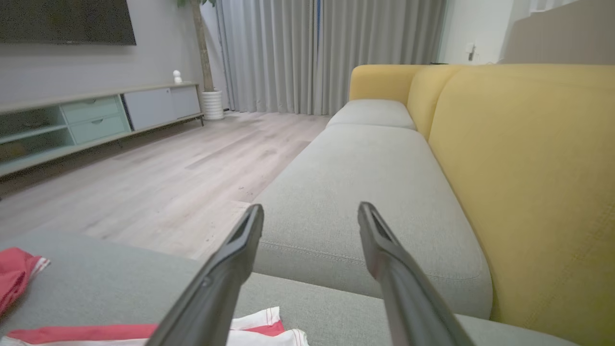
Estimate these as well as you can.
1. Please determine how far apart the garment located at x=262, y=327 and point x=150, y=27 are.
Options: 85 cm | 206 cm | 321 cm | 132 cm
321 cm
2. Please determine how far apart point x=265, y=164 and point x=355, y=138 are.
Options: 130 cm | 86 cm
86 cm
3. Please determine how far apart point x=533, y=140 and point x=285, y=216 are.
Options: 105 cm | 50 cm
50 cm
4. Please determine how far apart point x=111, y=172 and point x=523, y=80 are.
Options: 222 cm | 121 cm
222 cm
5. Is the garment located at x=262, y=327 in front of point x=285, y=216, as seen from the camera?
Options: No | Yes
Yes
